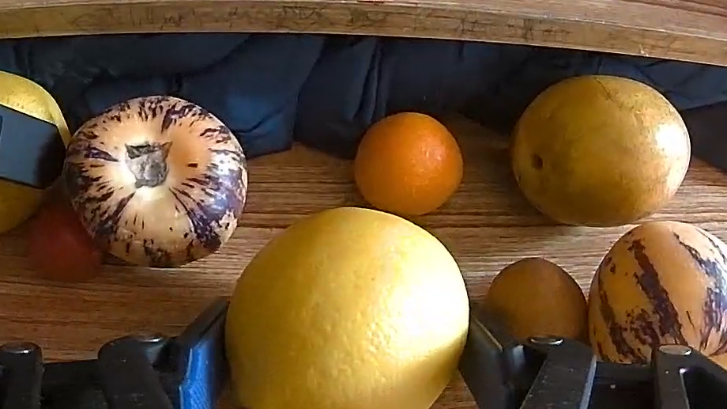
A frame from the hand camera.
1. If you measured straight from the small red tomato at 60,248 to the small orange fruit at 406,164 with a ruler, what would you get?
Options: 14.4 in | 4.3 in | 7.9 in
4.3 in
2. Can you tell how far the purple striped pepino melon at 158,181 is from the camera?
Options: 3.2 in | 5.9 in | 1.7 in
5.9 in
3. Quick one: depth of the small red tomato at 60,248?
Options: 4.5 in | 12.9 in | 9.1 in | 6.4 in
6.4 in
